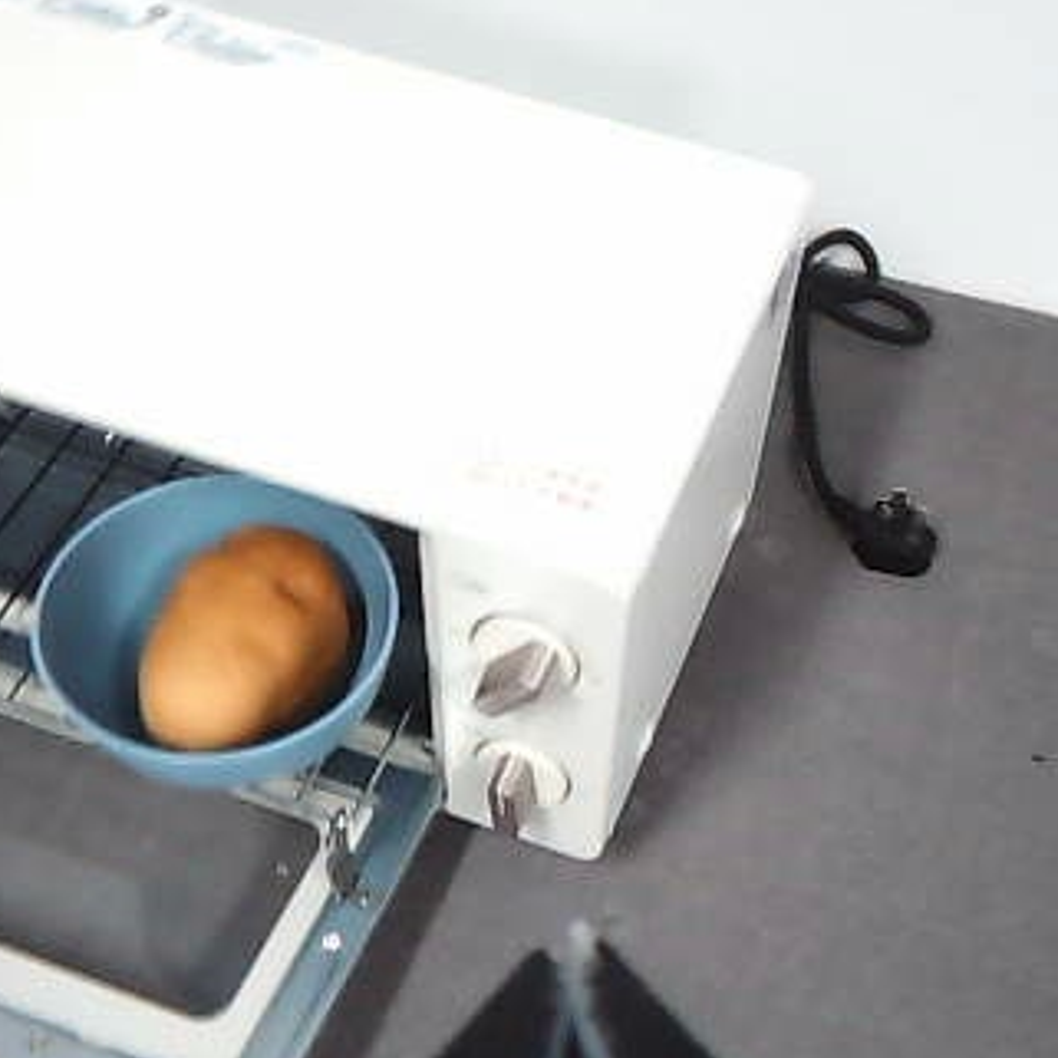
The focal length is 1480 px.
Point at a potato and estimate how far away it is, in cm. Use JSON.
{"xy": [245, 637], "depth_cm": 48.1}
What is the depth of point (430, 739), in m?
0.581
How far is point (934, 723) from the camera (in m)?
0.655
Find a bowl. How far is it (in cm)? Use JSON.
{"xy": [93, 617], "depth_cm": 51.2}
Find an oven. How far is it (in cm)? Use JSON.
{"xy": [258, 238], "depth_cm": 50.2}
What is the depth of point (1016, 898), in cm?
60.9
